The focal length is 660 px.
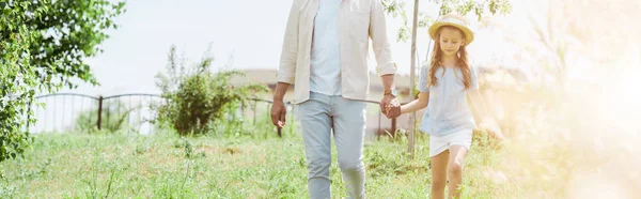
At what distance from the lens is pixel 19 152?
6.60 meters

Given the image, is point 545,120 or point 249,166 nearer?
point 545,120

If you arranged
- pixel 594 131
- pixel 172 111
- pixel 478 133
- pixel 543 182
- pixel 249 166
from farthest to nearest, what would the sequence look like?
1. pixel 172 111
2. pixel 478 133
3. pixel 249 166
4. pixel 543 182
5. pixel 594 131

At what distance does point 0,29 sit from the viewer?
5.88 m

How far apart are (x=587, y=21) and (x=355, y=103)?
165cm

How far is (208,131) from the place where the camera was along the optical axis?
1282 centimetres

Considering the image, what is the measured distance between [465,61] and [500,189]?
5.96 feet

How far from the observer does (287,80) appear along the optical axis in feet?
12.8

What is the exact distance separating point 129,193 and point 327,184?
9.74 feet

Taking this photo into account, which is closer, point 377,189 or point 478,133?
point 377,189

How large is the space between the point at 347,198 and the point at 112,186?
3.00 meters

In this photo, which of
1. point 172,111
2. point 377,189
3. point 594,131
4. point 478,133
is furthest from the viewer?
point 172,111

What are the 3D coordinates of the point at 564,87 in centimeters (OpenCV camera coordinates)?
(79, -4, 215)

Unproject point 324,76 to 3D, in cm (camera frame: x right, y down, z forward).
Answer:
(2, -13, 368)

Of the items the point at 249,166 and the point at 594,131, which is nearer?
the point at 594,131

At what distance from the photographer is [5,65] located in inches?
226

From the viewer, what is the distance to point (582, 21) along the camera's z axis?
220 cm

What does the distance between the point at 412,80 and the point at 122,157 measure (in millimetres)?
3775

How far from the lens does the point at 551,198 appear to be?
3146 millimetres

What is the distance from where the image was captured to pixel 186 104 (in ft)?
45.7

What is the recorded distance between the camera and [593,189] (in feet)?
7.38

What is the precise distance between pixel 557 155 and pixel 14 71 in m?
5.07

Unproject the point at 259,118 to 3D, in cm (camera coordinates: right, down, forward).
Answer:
(-170, 52, 1831)
